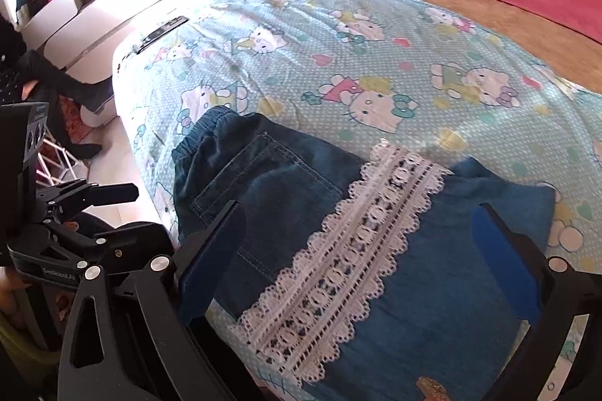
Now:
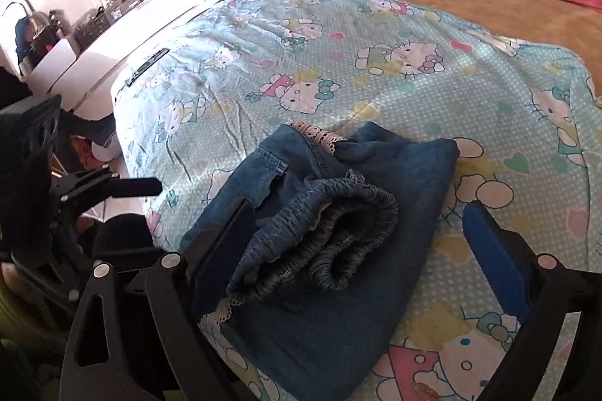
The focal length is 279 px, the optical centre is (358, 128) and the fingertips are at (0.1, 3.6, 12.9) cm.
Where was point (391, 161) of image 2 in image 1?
[495, 199]
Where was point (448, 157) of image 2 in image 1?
[549, 205]
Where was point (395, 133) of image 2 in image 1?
[489, 170]
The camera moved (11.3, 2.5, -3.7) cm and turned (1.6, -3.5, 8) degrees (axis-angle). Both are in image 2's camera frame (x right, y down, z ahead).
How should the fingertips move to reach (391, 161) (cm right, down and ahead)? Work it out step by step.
In image 1: (495, 199)
Lens distortion: too large to triangulate
Estimated depth ≈ 23.6 cm
Right of the camera = (x - centre x) · depth / focal length = (391 - 358) · 23.6 / 279 = 2.8 cm
Down from the camera = (y - centre y) · depth / focal length = (161 - 128) · 23.6 / 279 = 2.8 cm
From the fingertips = (right, down, depth) - fingertips = (2.8, 2.8, 23.6) - (0.1, 3.6, 12.9) = (2.7, -0.8, 10.7) cm
Between the fingers? no
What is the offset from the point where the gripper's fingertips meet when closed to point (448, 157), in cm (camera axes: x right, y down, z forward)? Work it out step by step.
In image 1: (549, 205)
Lens distortion: too large to triangulate
Estimated depth ≈ 21.6 cm
Right of the camera ≈ 7.2 cm
Down from the camera ≈ 2.4 cm
From the fingertips = (right, down, depth) - fingertips = (7.2, 2.4, 21.6) - (0.1, 3.6, 12.9) = (7.1, -1.2, 8.7) cm
Between the fingers? no
